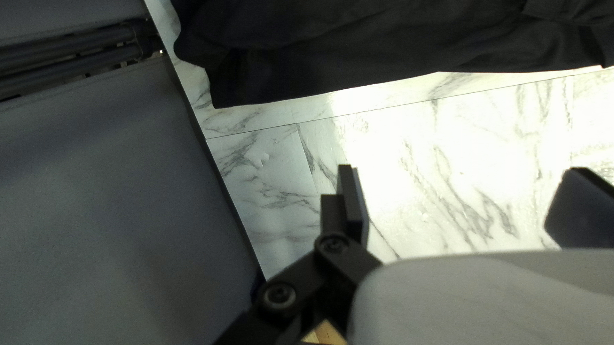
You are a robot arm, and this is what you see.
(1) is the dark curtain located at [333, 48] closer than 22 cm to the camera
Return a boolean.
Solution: false
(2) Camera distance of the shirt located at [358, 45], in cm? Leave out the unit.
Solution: 38.1
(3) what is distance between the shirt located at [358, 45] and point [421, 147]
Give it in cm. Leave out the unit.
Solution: 14.3
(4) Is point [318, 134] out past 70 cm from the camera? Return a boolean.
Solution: false
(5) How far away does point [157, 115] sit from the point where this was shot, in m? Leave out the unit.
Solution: 0.487
